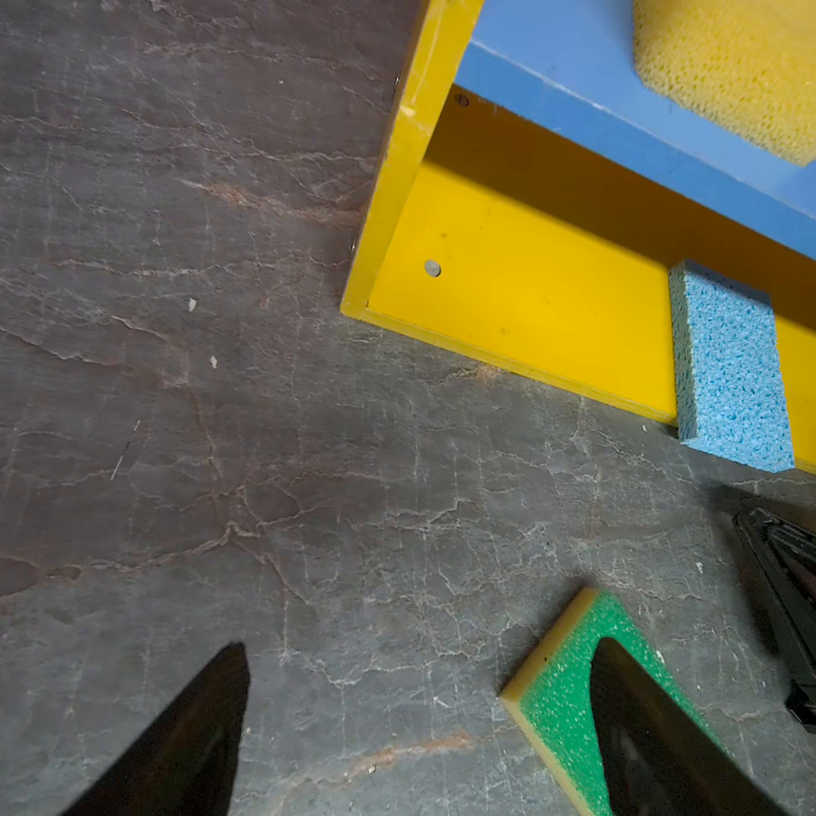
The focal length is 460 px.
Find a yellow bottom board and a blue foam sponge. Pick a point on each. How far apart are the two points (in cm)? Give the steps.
Yellow bottom board: at (553, 236), depth ≈ 29.1 cm
Blue foam sponge: at (734, 423), depth ≈ 27.4 cm
Gap in the image plane ≈ 15.1 cm
Depth gap = 29.1 - 27.4 = 1.7 cm
Distance = √(gap in the image plane² + depth gap²) = √(15.1² + 1.7²) = 15.2 cm
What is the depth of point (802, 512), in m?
0.308
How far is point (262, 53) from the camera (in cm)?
27.8
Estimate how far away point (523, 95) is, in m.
0.126
